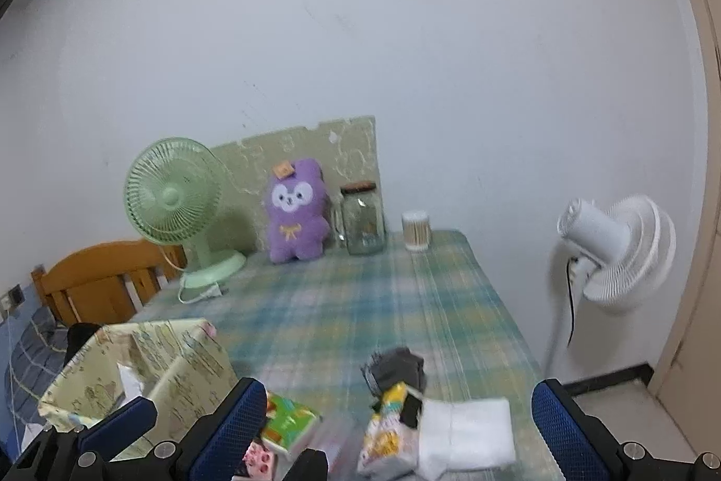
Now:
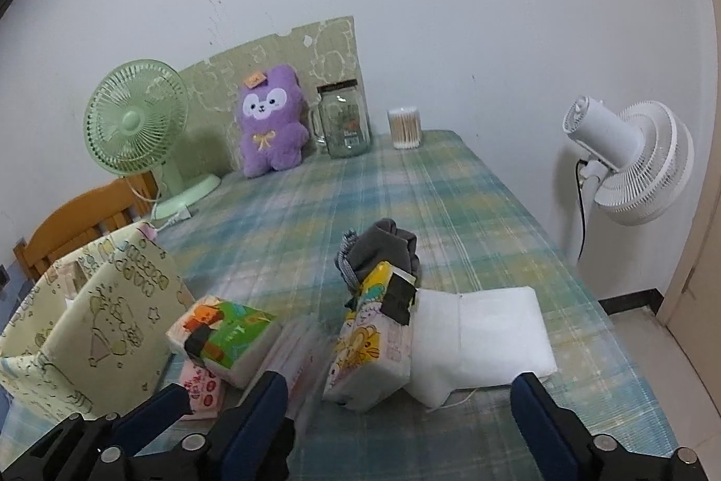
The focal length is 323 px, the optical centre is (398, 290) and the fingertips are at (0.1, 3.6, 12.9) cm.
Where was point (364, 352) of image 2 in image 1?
[388, 447]
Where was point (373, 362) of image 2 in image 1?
[394, 454]
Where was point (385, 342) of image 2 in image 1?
[402, 442]
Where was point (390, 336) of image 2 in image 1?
[405, 437]
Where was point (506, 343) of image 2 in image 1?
[483, 440]
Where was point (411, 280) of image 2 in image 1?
[419, 396]
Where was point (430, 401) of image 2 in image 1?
[428, 477]
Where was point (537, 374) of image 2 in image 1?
[502, 462]
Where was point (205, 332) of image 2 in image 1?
[263, 419]
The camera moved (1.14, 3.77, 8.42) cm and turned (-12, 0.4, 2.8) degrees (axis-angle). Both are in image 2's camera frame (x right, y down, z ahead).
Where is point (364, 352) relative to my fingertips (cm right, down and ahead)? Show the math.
Match in image 1: (388, 447)
Lens distortion: small
With the camera's turn undone = (388, 447) rotated by (12, -0.4, -2.8) degrees = (392, 370)
Shift in x = 392 − 364 = 28 px
Pixels from centre = 392 − 398 = -6 px
Depth = (focal length × move right − pixels from centre × move ahead) / shift = (323 × 1.14 − (-6) × 8.42) / 28 = (368.22 − (-50.52)) / 28 = 418.74 / 28 = 15.0 cm
Right of the camera = (x − centre x) × depth / focal length = (364 − 398) × 15.0 / 323 = -1.6 cm
Down from the camera = (y − centre y) × depth / focal length = (352 − 290) × 15.0 / 323 = 2.9 cm
Offset = (right, down, depth) − fingertips = (-1.6, 2.9, 15.0) − (0.1, 3.6, 12.9) = (-1.7, -0.7, 2.1) cm
Would the fingertips close on that exact spot? no
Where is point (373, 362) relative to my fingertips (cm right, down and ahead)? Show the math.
Match in image 1: (394, 454)
Lens distortion: large, but it has little effect on this depth
With the camera's turn undone = (394, 454) rotated by (12, -0.4, -2.8) degrees = (398, 376)
Shift in x = 398 − 373 = 25 px
Pixels from centre = 398 − 398 = 0 px
Depth = (focal length × move right − pixels from centre × move ahead) / shift = (323 × 1.14 − 0 × 8.42) / 25 = (368.22 − 0) / 25 = 368.22 / 25 = 14.7 cm
Right of the camera = (x − centre x) × depth / focal length = (373 − 398) × 14.7 / 323 = -1.1 cm
Down from the camera = (y − centre y) × depth / focal length = (362 − 290) × 14.7 / 323 = 3.3 cm
Offset = (right, down, depth) − fingertips = (-1.1, 3.3, 14.7) − (0.1, 3.6, 12.9) = (-1.2, -0.3, 1.8) cm
Would the fingertips close on that exact spot? no
